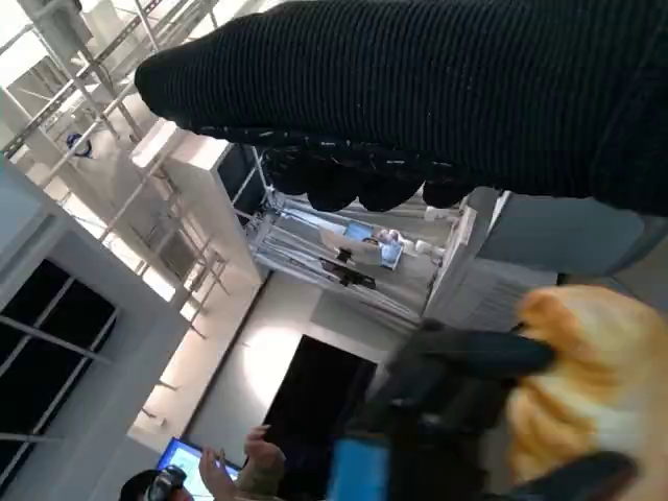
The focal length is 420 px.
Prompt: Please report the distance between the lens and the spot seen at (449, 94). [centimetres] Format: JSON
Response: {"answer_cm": 9.1}

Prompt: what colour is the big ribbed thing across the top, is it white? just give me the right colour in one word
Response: black

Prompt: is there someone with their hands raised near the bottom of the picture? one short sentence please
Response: yes, someone's hands are up near the bottom edge.

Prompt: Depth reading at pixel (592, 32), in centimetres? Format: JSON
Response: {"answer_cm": 7.7}

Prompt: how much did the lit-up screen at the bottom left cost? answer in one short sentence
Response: i can't tell what the screen cost from a photo.

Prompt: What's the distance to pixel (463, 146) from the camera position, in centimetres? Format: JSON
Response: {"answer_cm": 9.5}

